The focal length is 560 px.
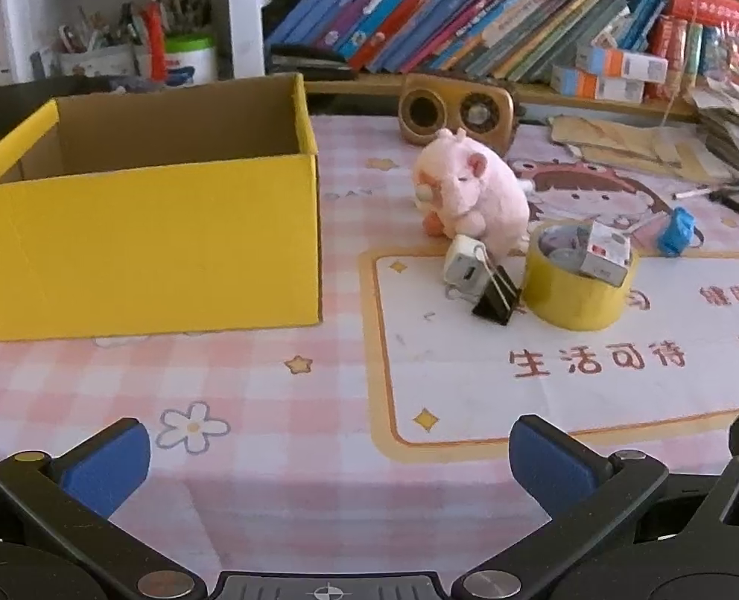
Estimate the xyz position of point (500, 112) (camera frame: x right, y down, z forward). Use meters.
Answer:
(0.146, -0.204, 0.573)

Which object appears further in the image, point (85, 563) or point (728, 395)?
point (728, 395)

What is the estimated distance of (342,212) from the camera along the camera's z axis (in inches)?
19.37

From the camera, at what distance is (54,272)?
0.303 meters

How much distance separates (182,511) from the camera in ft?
0.892

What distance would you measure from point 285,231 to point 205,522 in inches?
6.70

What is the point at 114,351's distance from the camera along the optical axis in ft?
1.081

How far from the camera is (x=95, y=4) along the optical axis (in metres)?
0.858

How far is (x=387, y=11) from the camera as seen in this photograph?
73.3 centimetres

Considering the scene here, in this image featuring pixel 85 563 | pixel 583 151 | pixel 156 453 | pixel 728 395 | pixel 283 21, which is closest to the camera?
pixel 85 563

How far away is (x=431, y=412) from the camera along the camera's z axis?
30.4cm

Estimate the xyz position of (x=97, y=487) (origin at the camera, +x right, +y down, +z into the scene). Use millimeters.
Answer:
(-58, 41, 105)

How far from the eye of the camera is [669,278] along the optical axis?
42.4 centimetres

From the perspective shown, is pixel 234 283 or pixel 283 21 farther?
pixel 283 21

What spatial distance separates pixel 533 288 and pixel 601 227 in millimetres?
65

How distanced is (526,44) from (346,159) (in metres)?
0.391

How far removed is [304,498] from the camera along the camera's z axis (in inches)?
10.50

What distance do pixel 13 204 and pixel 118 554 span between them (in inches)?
11.29

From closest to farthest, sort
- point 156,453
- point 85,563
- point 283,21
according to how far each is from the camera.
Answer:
point 85,563 < point 156,453 < point 283,21

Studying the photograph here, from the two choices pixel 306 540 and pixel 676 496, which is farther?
pixel 306 540

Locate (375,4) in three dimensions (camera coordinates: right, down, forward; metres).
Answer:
(0.015, -0.428, 0.726)

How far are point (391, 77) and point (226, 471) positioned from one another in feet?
2.160

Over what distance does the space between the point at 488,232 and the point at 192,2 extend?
2.429ft
